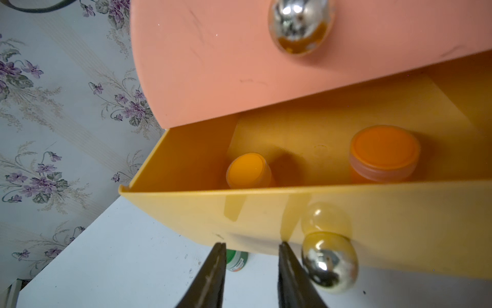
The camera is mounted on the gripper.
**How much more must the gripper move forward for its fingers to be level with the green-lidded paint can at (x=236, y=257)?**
About 6.6 cm.

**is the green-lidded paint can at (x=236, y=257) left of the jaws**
yes

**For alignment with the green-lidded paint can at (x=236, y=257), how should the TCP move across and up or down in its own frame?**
Left by 1.4 cm, then down by 10.3 cm.

